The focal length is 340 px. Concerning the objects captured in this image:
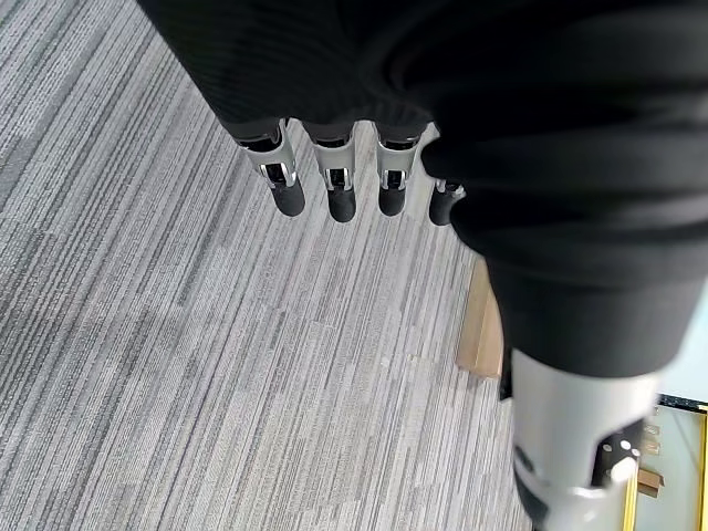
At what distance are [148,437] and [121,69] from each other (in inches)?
17.25

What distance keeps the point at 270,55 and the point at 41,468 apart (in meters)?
0.498

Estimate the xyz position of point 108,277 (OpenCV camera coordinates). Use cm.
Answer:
(-28.1, -0.8, 38.9)

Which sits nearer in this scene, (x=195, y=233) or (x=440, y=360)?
(x=195, y=233)

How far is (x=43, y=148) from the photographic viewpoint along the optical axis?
0.344m

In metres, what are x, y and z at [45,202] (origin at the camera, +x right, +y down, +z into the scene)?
(-0.314, -0.082, 0.346)

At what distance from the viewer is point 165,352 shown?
0.444m

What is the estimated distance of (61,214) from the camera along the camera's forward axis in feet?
1.166

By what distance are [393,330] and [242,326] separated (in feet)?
1.335

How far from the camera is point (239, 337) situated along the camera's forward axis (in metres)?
0.520

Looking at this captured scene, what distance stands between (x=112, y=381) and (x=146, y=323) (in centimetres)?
7.3

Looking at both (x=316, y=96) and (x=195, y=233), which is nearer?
(x=316, y=96)

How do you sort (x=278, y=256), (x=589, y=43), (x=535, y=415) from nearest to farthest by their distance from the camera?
(x=589, y=43)
(x=535, y=415)
(x=278, y=256)

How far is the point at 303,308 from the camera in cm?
61.2

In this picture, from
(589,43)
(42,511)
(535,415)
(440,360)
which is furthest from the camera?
(440,360)

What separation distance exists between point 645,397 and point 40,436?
506 millimetres

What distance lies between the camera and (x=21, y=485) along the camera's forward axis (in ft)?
1.155

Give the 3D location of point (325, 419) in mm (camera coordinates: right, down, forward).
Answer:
(-69, 270, 690)

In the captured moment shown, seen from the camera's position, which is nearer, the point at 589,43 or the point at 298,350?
the point at 589,43

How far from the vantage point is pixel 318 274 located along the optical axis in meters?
0.631

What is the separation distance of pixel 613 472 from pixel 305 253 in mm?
563

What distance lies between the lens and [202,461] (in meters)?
0.502

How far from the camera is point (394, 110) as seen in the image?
0.285 ft
